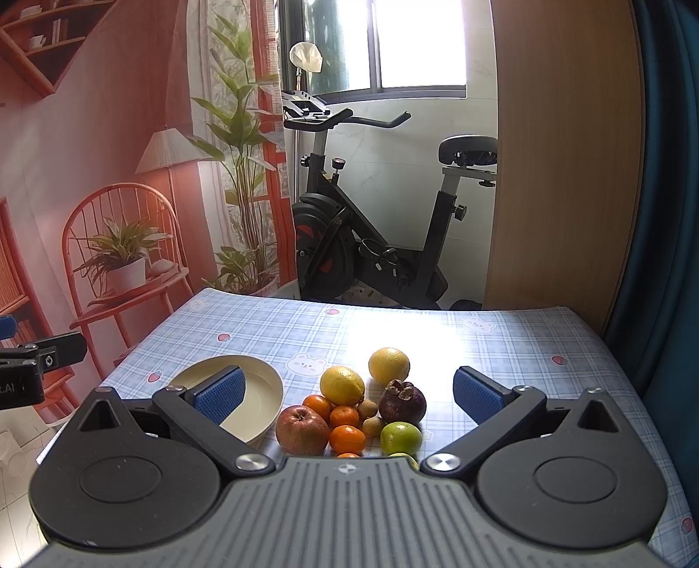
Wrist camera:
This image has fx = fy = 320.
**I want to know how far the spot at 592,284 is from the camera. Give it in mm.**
593

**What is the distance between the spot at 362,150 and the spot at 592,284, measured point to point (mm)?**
1237

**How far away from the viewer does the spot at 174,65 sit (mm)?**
787

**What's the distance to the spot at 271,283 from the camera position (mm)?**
1415

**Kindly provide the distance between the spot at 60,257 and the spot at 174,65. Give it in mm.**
706

